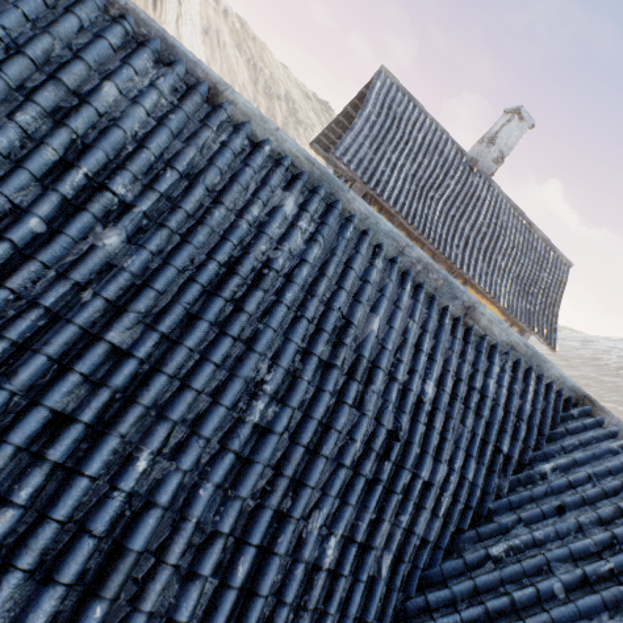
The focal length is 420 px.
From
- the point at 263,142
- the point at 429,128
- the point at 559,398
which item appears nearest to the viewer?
the point at 263,142

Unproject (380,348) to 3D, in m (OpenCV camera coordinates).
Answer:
(0.59, 0.30, 3.46)

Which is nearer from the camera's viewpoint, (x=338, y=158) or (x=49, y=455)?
(x=49, y=455)

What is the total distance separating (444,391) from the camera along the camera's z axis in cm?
371

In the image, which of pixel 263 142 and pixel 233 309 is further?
pixel 263 142

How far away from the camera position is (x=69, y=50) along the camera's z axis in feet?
8.87

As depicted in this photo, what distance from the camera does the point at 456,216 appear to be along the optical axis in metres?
12.6

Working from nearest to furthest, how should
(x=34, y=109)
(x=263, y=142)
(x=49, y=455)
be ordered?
(x=49, y=455) < (x=34, y=109) < (x=263, y=142)

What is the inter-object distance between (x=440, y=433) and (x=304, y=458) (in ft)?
4.39

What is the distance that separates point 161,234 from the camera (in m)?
2.79

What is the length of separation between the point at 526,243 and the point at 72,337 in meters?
14.9

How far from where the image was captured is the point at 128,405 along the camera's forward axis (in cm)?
262

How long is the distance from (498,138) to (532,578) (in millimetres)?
13563

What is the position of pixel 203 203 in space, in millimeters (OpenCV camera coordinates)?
(-731, -758, 2969)

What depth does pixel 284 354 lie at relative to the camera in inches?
120

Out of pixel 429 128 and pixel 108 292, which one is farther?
pixel 429 128

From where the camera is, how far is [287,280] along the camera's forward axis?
3155mm

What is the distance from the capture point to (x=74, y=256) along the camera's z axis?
262 cm

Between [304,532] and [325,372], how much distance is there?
1093 millimetres

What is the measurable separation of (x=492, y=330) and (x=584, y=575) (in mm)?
2097

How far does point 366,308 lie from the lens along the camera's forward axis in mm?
3480

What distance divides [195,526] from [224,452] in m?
0.43

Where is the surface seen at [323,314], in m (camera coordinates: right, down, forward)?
(0.11, 0.02, 3.26)
